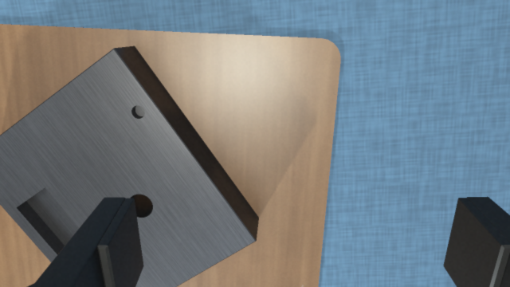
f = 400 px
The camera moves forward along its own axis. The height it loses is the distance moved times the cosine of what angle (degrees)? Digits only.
16
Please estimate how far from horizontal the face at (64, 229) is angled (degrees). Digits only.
0
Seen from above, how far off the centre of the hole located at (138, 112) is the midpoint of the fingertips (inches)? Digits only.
3
